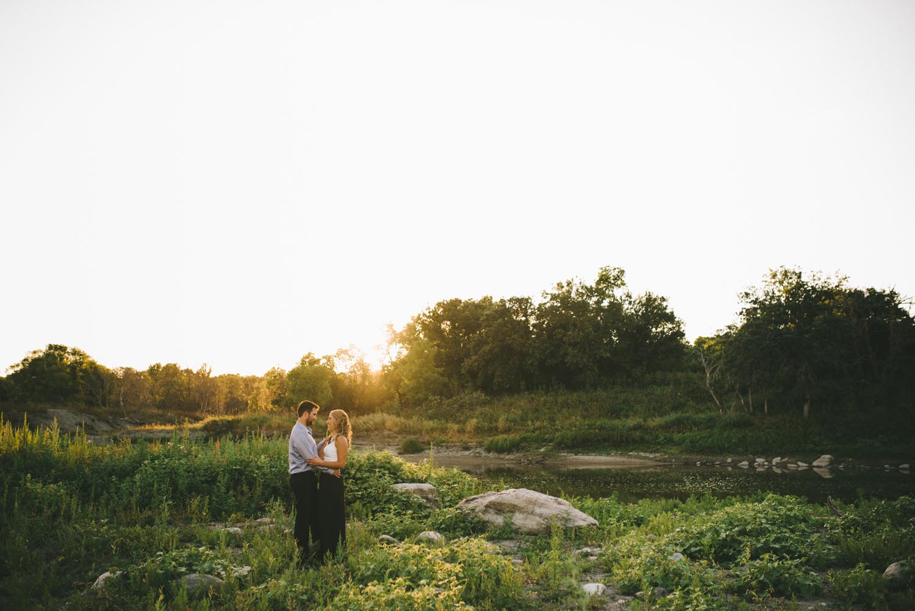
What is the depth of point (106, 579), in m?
5.785
